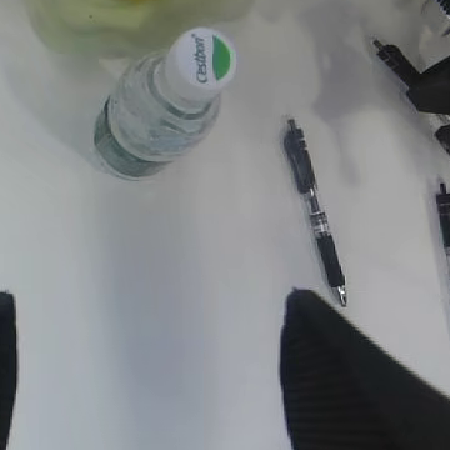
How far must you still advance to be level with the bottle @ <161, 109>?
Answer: approx. 20.4 centimeters
